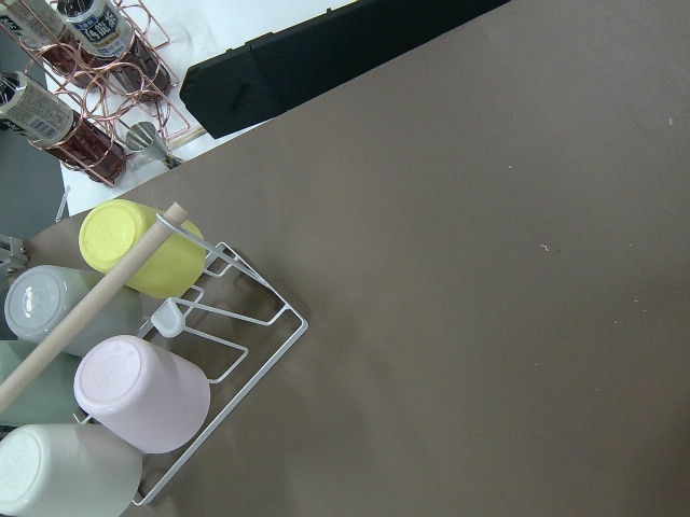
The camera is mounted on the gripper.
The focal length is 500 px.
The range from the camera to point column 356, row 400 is 45.0 cm.
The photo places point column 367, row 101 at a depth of 54.4 cm.
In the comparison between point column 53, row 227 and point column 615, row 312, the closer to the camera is point column 615, row 312.
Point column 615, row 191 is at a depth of 45.0 cm.
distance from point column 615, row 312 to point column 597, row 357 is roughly 4.1 cm
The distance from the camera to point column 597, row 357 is 41.3 cm.
